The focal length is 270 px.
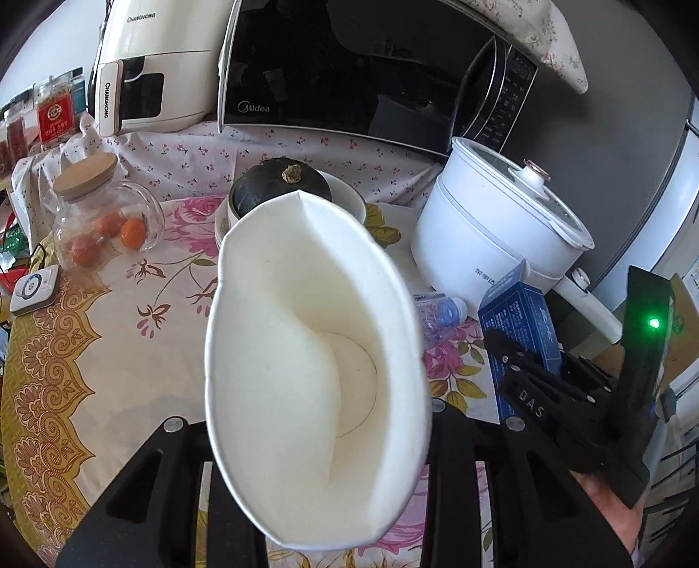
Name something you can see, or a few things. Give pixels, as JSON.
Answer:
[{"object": "tablecloth", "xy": [109, 349]}, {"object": "crushed paper cup", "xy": [315, 372]}]

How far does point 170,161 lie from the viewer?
30.9cm

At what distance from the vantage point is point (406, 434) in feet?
0.20

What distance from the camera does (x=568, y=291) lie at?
0.30 m

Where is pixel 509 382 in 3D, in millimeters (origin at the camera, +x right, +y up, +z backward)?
(95, -53, -127)

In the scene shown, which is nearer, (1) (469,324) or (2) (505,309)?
(2) (505,309)

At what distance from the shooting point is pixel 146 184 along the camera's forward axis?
1.027ft

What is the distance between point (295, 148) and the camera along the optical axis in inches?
13.99

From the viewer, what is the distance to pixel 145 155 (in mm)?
286

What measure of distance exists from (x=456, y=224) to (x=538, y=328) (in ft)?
0.52

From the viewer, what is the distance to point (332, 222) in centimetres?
8.4

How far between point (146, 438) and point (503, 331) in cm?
30.8

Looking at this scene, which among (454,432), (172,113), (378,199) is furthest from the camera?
(378,199)

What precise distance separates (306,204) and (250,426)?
0.07 m

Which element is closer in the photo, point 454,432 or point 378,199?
point 454,432

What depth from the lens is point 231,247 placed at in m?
0.08

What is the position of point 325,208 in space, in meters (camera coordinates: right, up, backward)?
(-0.006, 0.026, -0.083)

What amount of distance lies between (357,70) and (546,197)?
29.1cm
